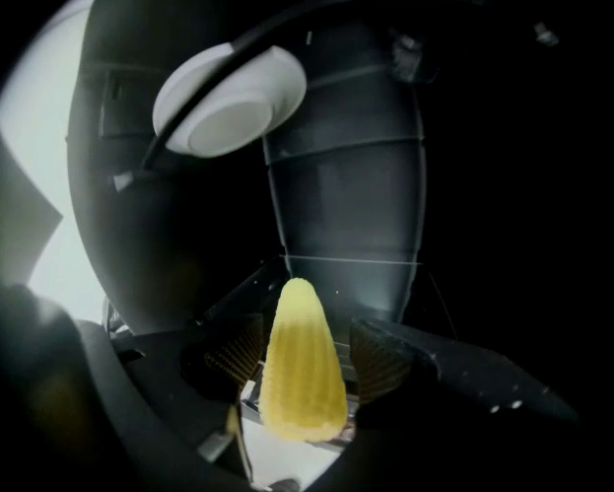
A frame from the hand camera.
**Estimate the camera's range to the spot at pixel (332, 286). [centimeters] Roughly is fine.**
33cm, roughly.

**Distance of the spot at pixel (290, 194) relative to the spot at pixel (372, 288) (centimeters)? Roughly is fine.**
About 26cm apart.

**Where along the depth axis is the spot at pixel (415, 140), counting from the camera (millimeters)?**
That's 167mm.

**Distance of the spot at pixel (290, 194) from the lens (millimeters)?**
Roughly 290mm.

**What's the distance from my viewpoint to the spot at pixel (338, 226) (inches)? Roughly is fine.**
Looks like 11in.

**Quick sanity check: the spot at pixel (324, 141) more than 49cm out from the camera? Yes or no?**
no

